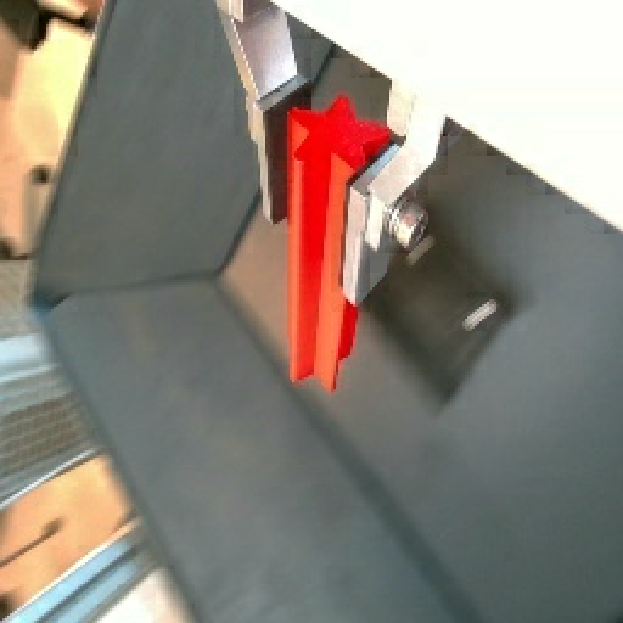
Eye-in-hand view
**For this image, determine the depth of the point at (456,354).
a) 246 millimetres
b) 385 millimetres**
b) 385 millimetres

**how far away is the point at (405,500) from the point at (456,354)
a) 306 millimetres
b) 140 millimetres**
b) 140 millimetres

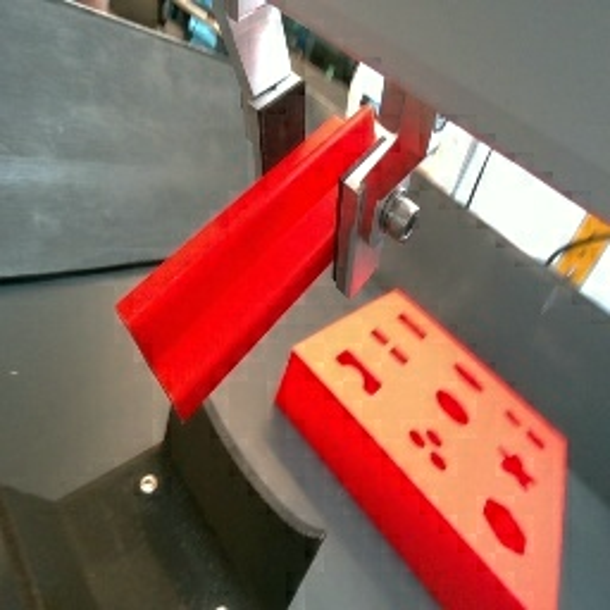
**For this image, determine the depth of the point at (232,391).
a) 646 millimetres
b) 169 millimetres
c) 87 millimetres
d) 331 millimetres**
d) 331 millimetres

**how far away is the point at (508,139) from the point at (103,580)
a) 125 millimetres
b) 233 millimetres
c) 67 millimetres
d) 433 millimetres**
b) 233 millimetres

